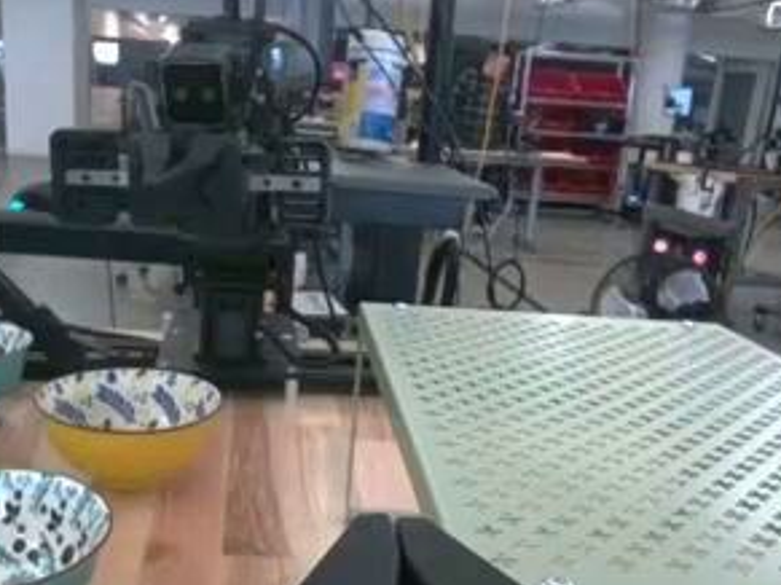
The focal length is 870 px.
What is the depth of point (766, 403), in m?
0.371
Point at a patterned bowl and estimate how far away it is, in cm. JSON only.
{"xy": [130, 433], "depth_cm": 54.3}
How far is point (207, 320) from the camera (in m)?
0.753
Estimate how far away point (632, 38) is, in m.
4.129
